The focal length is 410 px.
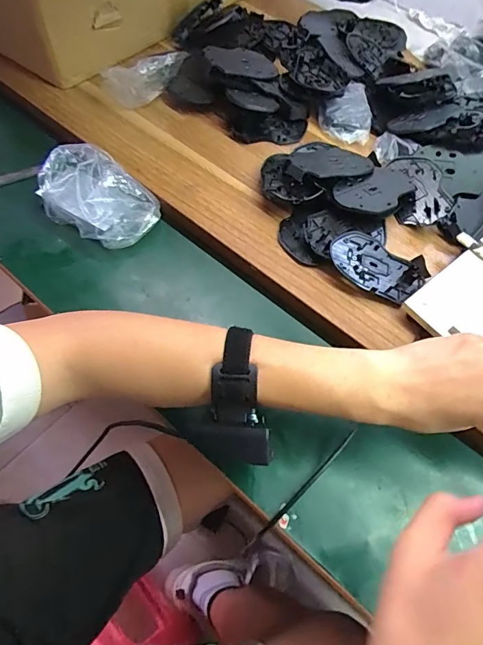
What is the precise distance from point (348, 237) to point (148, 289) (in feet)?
0.77

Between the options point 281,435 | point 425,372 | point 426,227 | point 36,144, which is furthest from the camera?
point 36,144

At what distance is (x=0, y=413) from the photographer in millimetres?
276

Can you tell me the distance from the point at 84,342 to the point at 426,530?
10.07 inches

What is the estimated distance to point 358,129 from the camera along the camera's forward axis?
559mm

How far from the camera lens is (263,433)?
32.2 cm

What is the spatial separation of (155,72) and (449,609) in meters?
0.59

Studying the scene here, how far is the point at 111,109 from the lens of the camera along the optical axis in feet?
1.79

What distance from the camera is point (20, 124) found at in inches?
22.51

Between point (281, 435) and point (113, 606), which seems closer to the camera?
point (281, 435)

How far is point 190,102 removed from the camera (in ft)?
1.79

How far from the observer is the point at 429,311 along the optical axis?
1.363 feet

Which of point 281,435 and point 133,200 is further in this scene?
point 133,200

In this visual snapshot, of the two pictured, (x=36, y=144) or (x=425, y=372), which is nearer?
(x=425, y=372)

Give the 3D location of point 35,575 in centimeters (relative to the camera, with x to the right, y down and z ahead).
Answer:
(-20.9, 25.7, 43.6)

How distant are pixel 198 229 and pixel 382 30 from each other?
0.53 meters

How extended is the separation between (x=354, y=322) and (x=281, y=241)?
12.5 cm

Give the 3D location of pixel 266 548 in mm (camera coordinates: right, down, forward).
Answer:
(59, 524, 971)

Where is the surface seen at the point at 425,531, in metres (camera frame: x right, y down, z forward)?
(0.102, 0.115, 0.228)

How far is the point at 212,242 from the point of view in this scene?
0.47 meters

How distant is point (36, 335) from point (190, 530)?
2.676ft

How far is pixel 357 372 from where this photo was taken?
1.020 feet

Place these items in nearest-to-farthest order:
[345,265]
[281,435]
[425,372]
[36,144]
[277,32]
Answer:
[425,372] → [281,435] → [345,265] → [36,144] → [277,32]
